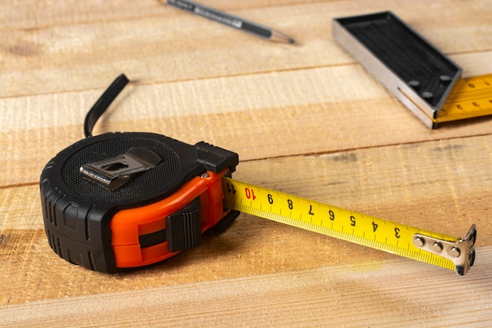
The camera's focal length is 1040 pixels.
Prompt: I need the length of the yellow measuring tape at (352,225). (Unit: m) No need to be exact.
Response: Physically, the yellow measuring tape at (352,225) is about 0.11 meters in length.

Prompt: I need the length of the tape measure at (187,204). (Unit: m) No need to be exact.
Response: Physically, the tape measure at (187,204) is about 0.19 meters in length.

Prompt: I need the length of the black tape measure housing. (Unit: m) No need to be exact.
Response: Physically, the black tape measure housing is about 0.09 meters in length.

Prompt: Based on this photo, what's the distance between the tape measure at (187,204) and the black tape measure housing at (100,203)? (Unit: m) No need to be exact.
Response: Measured in 3D, the distance from the tape measure at (187,204) to the black tape measure housing at (100,203) is 0.04 meters.

Prompt: What's the grasp width for the metal hook end of tape at (451,249)? (Unit: m) No need to be exact.
Response: To fit around the metal hook end of tape at (451,249), the fingers should spread 0.02 meters.

